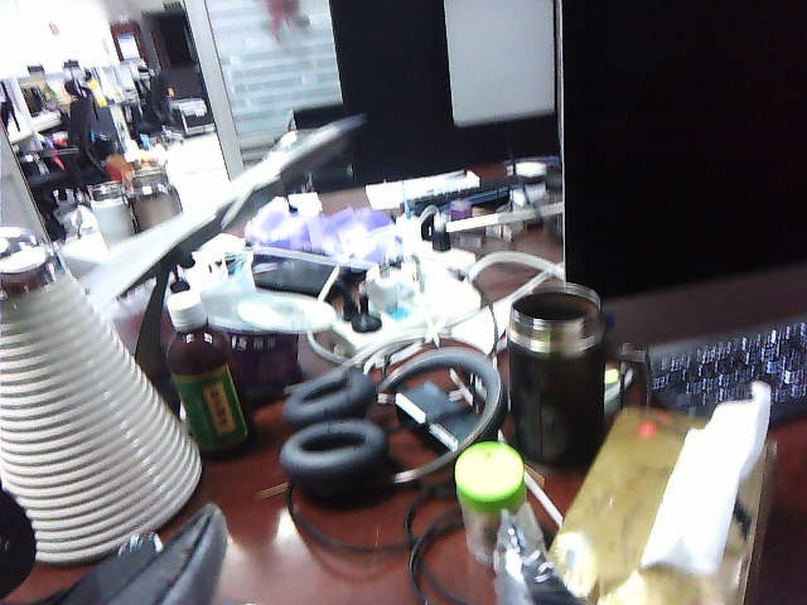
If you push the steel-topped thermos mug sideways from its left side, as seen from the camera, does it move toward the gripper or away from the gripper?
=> away from the gripper
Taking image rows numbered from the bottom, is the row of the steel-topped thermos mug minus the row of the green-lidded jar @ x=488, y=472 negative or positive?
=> positive
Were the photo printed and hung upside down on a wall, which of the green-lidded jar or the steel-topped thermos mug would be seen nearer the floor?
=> the steel-topped thermos mug
